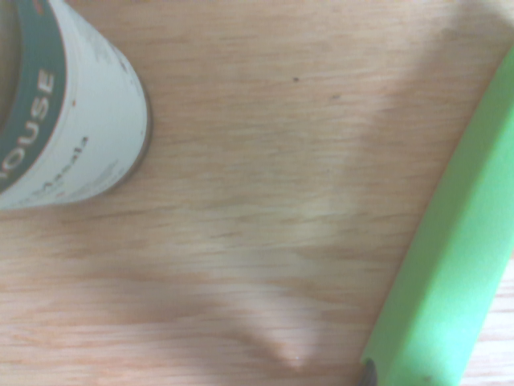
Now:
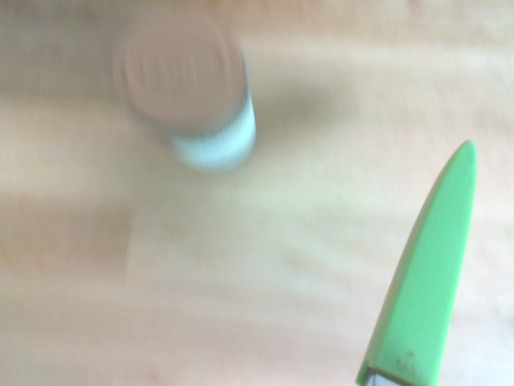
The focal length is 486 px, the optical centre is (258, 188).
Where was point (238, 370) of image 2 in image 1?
out of view
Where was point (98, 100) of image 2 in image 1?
out of view
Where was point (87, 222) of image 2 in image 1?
out of view
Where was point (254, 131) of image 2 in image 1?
[157, 133]
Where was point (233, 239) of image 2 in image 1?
[156, 339]
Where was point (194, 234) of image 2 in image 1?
[83, 342]
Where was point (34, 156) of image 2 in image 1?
out of view
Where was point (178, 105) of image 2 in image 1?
out of view
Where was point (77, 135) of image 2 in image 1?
out of view
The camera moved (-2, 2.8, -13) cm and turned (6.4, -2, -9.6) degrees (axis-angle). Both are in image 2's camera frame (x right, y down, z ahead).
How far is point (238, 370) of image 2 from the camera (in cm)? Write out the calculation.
In image 1: out of view, so can't triangulate
Depth by eye ≈ 26.9 cm
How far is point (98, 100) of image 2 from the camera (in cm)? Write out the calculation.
In image 1: out of view, so can't triangulate
Depth by eye ≈ 28.0 cm
